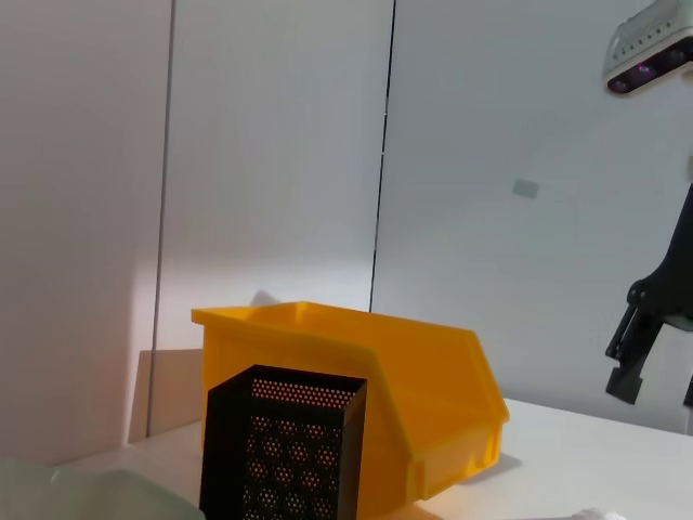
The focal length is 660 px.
### Looking at this photo, what's the depth of the spot at (134, 454), in meters? Leave out the unit.
0.536

### I want to know how far the spot at (16, 137) is from the camera. Give it in meters. Leave out the unit.
0.452

### Estimate the distance from the camera to the spot at (533, 475). Give it in meters. Leave out the unit.
0.555

